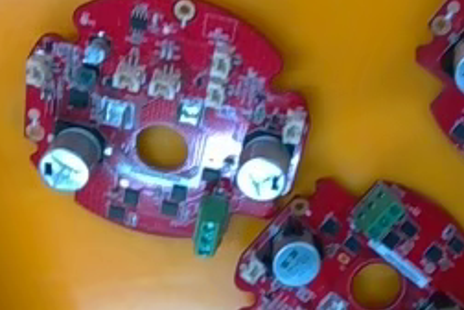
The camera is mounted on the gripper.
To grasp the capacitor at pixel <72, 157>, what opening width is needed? 1.4 centimetres
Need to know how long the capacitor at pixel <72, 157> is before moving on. 2.1 centimetres
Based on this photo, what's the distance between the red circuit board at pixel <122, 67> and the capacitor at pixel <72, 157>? 3.2 centimetres
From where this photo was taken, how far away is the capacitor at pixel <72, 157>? 22.4 centimetres
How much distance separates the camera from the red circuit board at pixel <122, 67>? 22.4 centimetres
